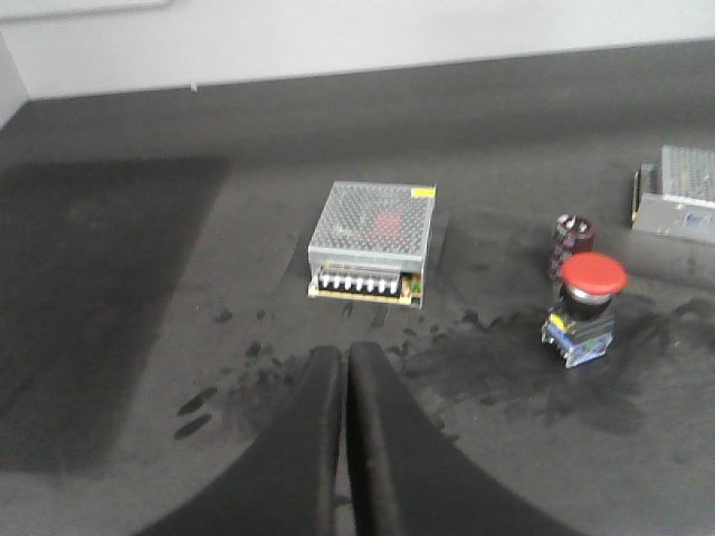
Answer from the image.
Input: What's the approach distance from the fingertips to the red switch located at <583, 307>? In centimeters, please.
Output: around 22.1 cm
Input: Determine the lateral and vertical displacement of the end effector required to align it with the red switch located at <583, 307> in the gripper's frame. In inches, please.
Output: 6.3 in right, then 4.0 in down
